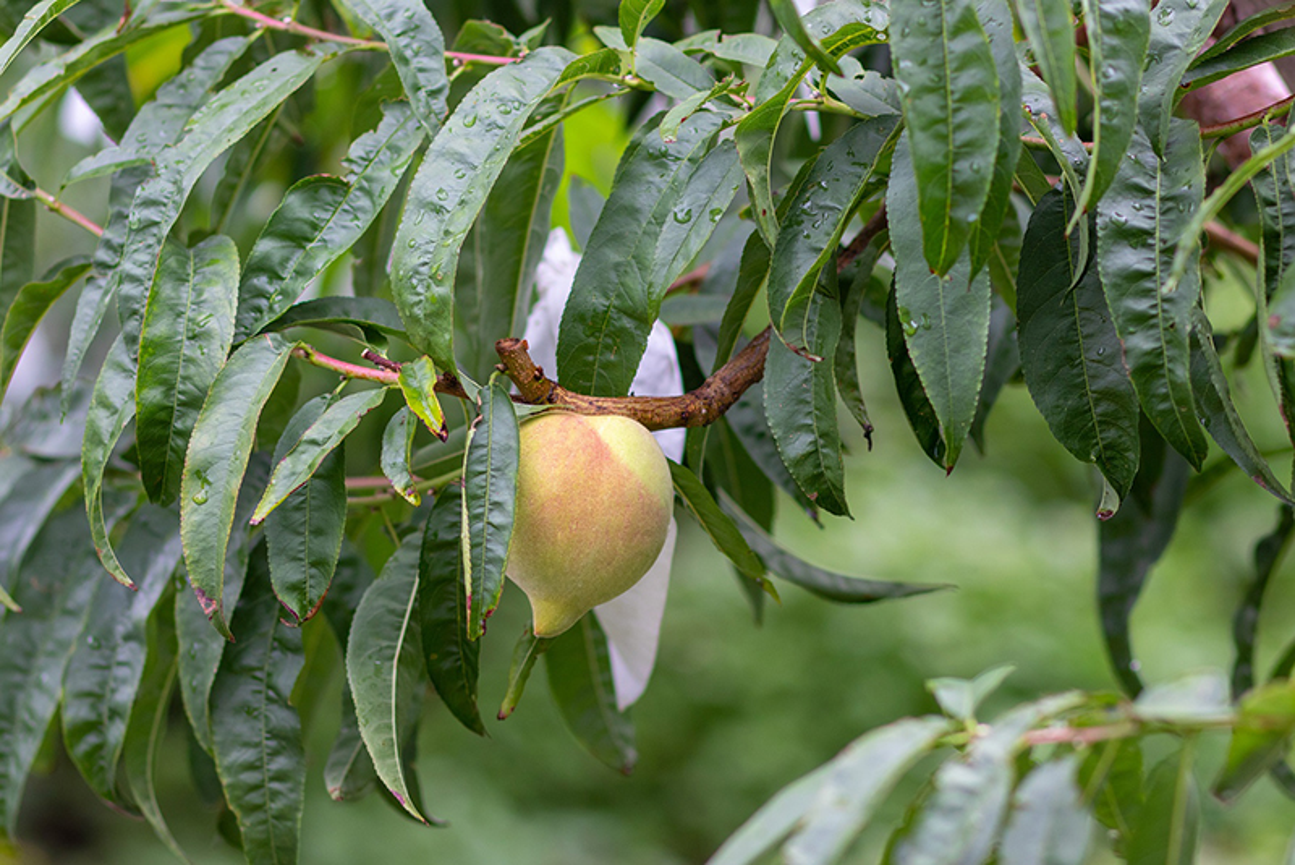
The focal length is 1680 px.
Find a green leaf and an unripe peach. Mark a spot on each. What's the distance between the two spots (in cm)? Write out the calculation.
Green leaf: pixel (1146, 271), depth ≈ 50.3 cm
Unripe peach: pixel (586, 514), depth ≈ 52.6 cm
Offset in the image plane ≈ 18.3 cm
Depth offset = 52.6 - 50.3 = 2.3 cm
Total distance = sqrt(offset in the image plane^2 + depth offset^2) = sqrt(18.3^2 + 2.3^2) = 18.4 cm
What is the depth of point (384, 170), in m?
0.571
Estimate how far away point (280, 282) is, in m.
0.548
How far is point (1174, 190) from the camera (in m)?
0.512
